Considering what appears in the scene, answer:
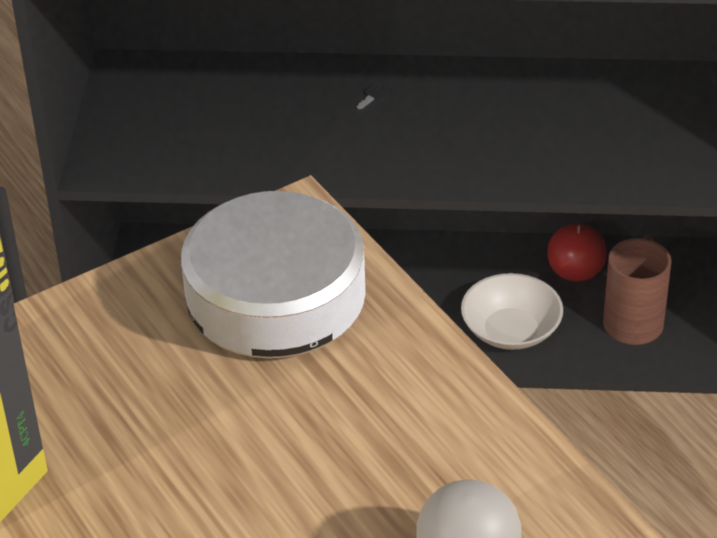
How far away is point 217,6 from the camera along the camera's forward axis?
203.8 centimetres

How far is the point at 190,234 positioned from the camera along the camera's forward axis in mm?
907

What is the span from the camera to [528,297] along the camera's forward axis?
213.3 centimetres

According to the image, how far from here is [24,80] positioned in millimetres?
2479

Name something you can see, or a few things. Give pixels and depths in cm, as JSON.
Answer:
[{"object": "can", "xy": [274, 274], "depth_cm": 88.2}]

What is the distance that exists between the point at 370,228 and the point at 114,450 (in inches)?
55.06

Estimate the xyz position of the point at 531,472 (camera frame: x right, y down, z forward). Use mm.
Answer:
(75, 88, 839)

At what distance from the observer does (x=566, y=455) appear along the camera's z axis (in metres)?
0.84

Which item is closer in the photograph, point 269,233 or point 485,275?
point 269,233

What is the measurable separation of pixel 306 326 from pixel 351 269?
1.33 inches

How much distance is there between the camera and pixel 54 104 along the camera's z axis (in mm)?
1897

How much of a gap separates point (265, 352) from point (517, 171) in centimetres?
106.7

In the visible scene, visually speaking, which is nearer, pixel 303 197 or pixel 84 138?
pixel 303 197

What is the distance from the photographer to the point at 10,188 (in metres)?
2.33

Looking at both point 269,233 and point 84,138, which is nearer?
point 269,233

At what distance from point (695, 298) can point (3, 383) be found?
1.45 meters

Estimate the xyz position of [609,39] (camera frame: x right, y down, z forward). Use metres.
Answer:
(0.264, -0.241, 2.035)

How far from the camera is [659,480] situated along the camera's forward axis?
1.97m
